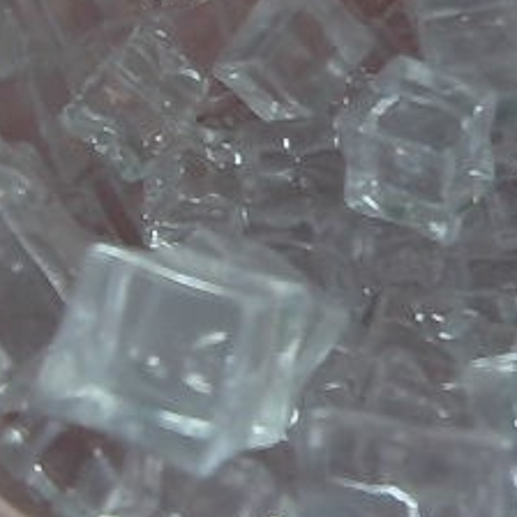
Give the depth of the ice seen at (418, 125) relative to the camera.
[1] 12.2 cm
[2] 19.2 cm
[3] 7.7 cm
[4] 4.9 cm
[2]

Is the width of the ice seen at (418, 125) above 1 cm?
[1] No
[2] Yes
[2]

